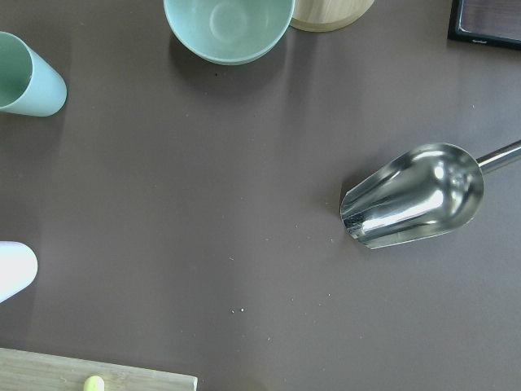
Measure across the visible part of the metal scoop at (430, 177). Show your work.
Actual span: about 9.8 cm
Edge pixels: (422, 145), (444, 233)
Span in the image = sqrt((444 - 422)^2 + (233 - 145)^2) = 91 px
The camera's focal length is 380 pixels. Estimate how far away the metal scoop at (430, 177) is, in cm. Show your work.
Depth = focal length * actual span / span in the image = 380 * 9.8 / 91 = 40.9 cm
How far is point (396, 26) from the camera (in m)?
0.44
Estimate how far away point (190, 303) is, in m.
0.44
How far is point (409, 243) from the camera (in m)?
0.43
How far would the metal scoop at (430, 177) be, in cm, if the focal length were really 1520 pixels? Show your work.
Depth = focal length * actual span / span in the image = 1520 * 9.8 / 91 = 163.7 cm
